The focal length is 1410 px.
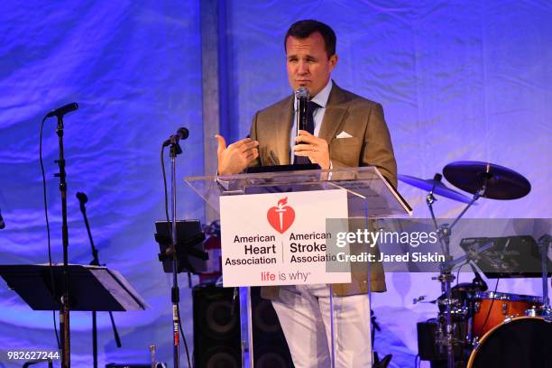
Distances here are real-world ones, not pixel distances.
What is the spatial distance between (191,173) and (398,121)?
1787 millimetres

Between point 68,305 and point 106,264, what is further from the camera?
point 106,264

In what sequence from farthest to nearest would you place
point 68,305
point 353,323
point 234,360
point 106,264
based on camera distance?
point 106,264 → point 234,360 → point 68,305 → point 353,323

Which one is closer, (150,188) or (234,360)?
(234,360)

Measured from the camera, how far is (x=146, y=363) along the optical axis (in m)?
11.5

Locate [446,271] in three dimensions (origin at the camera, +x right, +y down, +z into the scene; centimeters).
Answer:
(114, 58, 941)

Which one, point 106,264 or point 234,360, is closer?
point 234,360

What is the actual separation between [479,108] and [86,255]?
340cm

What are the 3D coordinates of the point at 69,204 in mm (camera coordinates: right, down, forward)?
(-1687, 166, 11562)

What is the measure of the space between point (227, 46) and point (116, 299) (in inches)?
150

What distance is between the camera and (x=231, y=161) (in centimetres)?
559

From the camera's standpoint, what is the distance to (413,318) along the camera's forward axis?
36.1 ft

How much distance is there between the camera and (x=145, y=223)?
11.7 m

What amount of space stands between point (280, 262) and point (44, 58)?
23.0ft

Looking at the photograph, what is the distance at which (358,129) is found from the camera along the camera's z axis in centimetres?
659

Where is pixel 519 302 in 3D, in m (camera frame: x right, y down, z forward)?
(1.57, 0.76, 9.09)

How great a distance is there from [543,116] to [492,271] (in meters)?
1.81

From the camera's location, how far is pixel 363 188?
527 centimetres

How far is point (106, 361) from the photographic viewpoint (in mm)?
11492

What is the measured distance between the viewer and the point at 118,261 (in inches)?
455

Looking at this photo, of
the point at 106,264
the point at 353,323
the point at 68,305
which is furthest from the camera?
the point at 106,264

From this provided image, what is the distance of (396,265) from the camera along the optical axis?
11.2m

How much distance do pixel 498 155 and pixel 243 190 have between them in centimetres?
595
